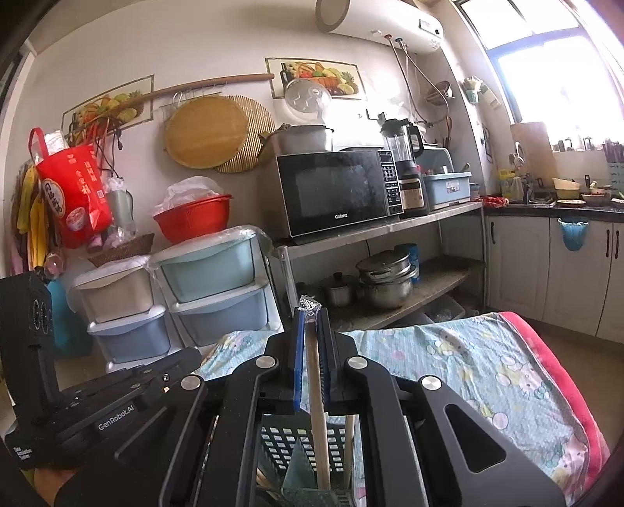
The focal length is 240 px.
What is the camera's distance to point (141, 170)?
2.659 ft

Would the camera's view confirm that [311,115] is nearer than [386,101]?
Yes

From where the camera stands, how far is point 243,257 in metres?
0.715

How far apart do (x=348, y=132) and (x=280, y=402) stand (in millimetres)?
1328

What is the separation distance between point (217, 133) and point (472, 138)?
1.575 meters

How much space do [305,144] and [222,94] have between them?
0.599 metres

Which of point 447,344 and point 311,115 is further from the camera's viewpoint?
point 311,115

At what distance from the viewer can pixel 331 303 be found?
1.061 m

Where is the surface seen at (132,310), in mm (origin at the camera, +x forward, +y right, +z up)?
(611, -577, -176)

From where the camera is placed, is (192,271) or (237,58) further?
(237,58)

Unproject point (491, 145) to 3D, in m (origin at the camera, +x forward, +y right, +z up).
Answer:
(1.277, 1.377, 0.843)

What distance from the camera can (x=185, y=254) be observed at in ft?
2.007

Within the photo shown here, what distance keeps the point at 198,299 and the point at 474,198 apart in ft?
4.866

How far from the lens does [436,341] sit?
0.442 meters

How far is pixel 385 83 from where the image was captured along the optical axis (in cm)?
122.5

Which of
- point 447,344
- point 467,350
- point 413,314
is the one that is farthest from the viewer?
point 413,314

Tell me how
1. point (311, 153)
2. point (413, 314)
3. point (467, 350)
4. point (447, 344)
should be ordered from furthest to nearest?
point (413, 314) → point (311, 153) → point (447, 344) → point (467, 350)

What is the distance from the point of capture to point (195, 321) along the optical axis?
2.209 feet

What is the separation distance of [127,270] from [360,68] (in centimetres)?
162.9

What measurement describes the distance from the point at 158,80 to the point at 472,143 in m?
1.922

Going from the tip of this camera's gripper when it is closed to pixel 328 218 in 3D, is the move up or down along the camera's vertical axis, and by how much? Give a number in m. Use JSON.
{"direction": "up", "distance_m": 0.159}

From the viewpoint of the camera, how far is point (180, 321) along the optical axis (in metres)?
0.692

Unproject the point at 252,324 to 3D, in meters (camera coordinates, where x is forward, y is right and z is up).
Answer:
(0.739, -0.184, -0.220)

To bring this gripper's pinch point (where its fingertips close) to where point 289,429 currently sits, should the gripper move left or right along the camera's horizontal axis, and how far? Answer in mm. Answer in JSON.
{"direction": "left", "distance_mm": 23}

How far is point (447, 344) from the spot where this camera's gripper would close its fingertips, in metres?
0.435

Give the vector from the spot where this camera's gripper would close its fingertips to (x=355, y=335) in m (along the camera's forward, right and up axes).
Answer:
(0.428, 0.109, -0.158)

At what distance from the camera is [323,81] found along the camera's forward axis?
107.9 cm
